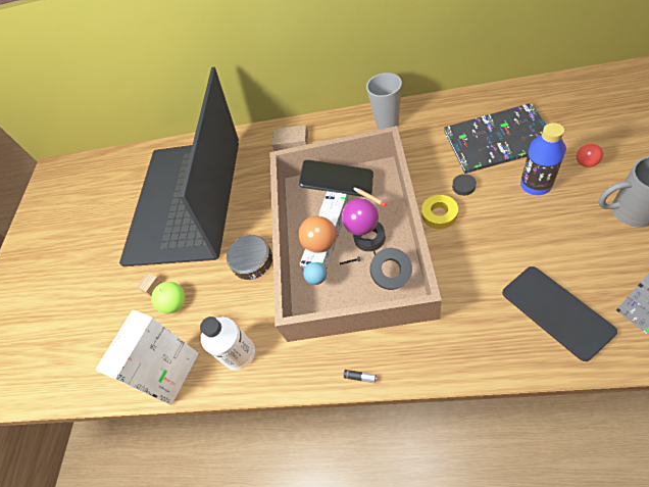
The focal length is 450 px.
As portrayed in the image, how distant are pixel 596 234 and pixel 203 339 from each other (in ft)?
2.209

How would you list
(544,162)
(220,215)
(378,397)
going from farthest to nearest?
(220,215) → (544,162) → (378,397)

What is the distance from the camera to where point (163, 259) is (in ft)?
2.958

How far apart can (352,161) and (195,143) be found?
0.330m

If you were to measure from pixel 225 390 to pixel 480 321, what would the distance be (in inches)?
17.13

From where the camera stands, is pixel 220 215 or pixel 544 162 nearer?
pixel 544 162

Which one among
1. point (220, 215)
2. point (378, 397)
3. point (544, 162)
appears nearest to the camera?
point (378, 397)

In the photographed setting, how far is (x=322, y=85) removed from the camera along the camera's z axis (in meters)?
1.001

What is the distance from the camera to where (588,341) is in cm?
67.7

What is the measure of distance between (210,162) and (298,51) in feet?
0.997

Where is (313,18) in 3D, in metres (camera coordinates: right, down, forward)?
(-0.022, -0.435, 0.870)

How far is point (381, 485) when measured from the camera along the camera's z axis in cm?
135.5

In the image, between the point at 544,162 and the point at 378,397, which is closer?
the point at 378,397

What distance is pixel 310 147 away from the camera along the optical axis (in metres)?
0.902

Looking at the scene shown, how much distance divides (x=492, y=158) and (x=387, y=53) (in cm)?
30.8

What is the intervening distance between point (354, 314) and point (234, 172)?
0.485 m

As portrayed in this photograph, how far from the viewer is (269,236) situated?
0.898m

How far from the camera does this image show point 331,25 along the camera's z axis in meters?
0.881

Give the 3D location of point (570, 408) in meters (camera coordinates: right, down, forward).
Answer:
(0.741, 0.498, 1.372)

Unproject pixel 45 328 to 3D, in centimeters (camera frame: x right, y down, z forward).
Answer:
(-55.8, 16.9, 88.2)

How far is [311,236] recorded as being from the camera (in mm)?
758

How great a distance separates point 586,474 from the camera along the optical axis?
4.200 feet
